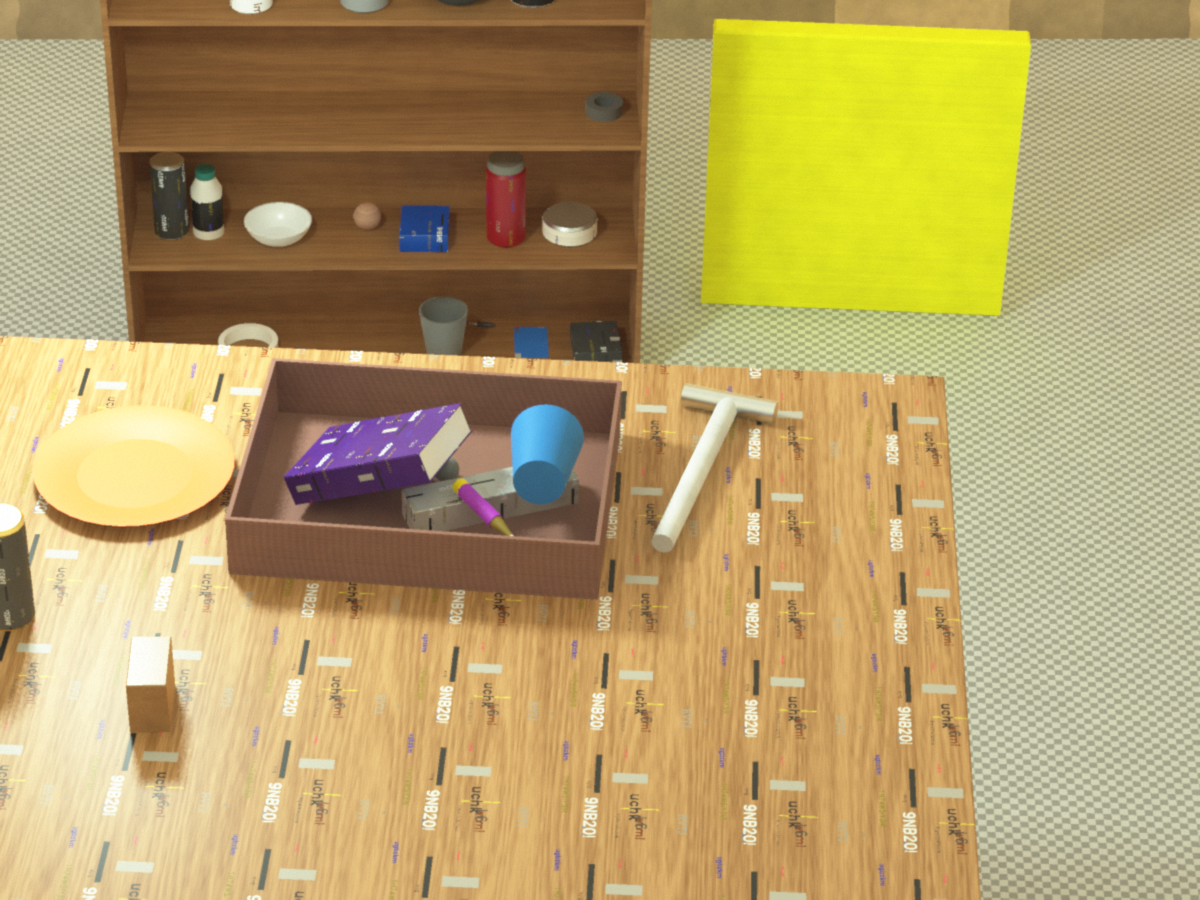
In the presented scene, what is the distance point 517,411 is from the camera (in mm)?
3622

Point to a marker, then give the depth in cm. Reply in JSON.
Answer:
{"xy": [480, 506], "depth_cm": 344.0}

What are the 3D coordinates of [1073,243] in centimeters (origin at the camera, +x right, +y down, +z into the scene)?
(80.3, -35.0, 537.4)

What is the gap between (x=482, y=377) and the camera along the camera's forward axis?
359.7 centimetres

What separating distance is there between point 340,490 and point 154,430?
27.7 centimetres

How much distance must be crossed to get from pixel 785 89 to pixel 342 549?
5.901ft

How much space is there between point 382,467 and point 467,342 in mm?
1676

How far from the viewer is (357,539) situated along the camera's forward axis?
132.81 inches

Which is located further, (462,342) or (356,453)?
(462,342)

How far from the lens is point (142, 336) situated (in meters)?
5.062

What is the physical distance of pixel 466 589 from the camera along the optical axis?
3.402m

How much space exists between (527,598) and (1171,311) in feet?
6.963

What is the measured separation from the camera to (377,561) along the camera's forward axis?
3.389 metres

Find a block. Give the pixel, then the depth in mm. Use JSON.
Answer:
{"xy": [150, 684], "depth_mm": 3174}

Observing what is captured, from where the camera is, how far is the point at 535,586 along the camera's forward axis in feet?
11.126

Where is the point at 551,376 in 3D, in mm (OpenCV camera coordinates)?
(-55, -83, 3594)

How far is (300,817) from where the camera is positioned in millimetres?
3116

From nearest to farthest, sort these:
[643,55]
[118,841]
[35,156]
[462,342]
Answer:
[118,841] → [643,55] → [462,342] → [35,156]

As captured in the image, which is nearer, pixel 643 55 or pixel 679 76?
pixel 643 55
